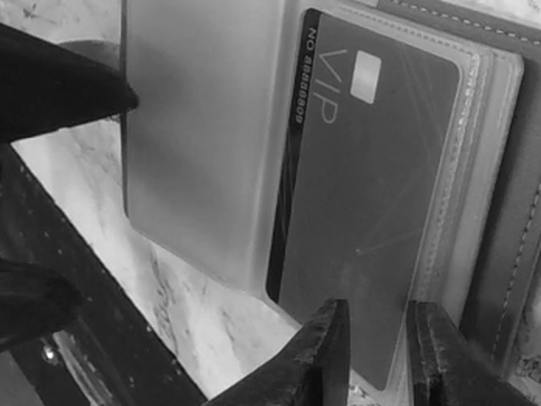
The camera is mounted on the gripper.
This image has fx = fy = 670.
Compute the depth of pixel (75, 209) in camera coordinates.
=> 0.327 meters.
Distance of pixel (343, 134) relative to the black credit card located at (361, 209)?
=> 0.019 meters.
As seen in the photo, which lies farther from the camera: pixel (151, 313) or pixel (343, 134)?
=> Pixel (151, 313).
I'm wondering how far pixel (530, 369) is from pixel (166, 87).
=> 0.138 meters.
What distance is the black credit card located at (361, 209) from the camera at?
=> 0.167 meters.
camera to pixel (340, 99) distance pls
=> 0.167 meters.
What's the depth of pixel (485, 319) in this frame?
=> 0.149 meters.
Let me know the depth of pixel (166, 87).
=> 0.220 meters.
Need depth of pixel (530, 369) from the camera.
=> 0.147 meters.
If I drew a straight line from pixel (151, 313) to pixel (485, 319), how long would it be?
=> 0.172 meters.
